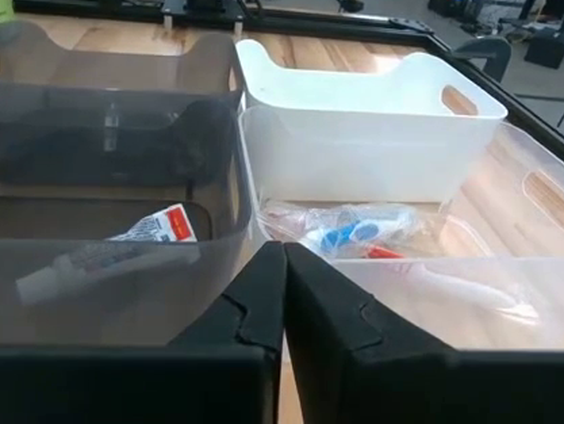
| the grey translucent plastic bin at [60, 186] lateral offset from the jaws | left 14.7 centimeters |
| the grey translucent plastic bin at [60, 186] forward offset from the jaw tips along the tool axis | 20.0 centimeters |
